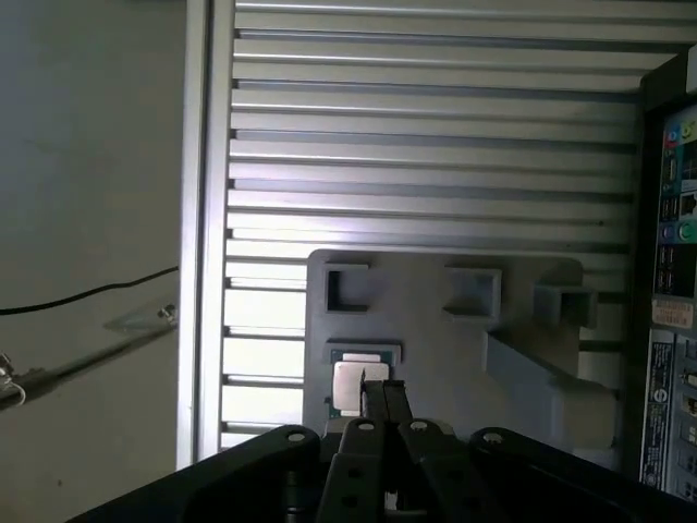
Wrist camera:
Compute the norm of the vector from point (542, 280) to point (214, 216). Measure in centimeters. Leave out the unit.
26.7
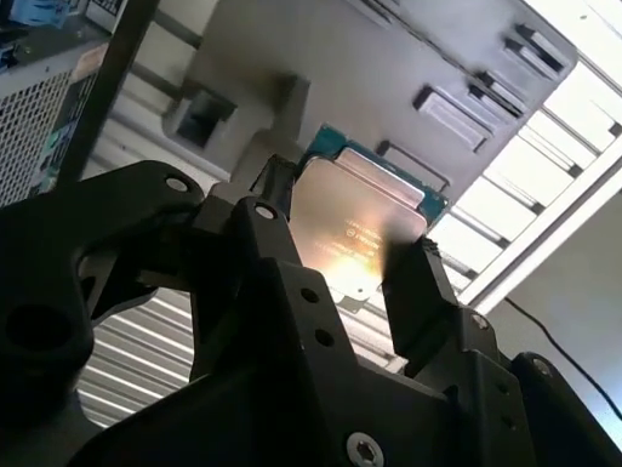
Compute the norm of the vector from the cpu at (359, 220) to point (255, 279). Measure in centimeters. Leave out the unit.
5.5
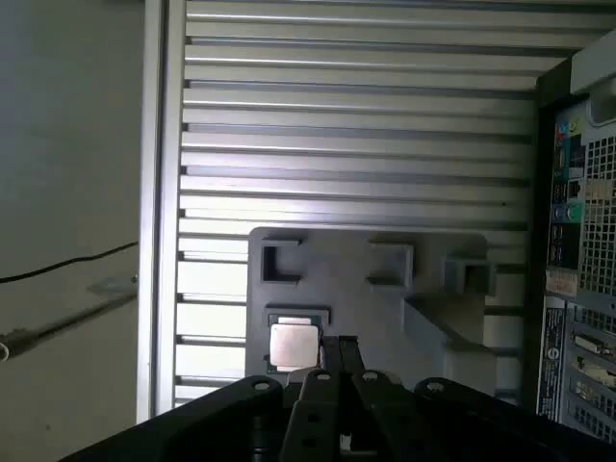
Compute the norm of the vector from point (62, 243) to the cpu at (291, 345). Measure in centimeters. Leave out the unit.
118.2
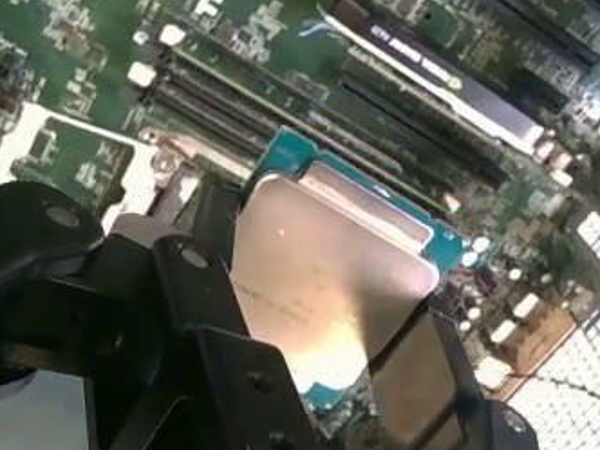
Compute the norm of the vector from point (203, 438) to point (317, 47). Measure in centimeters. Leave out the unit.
25.4
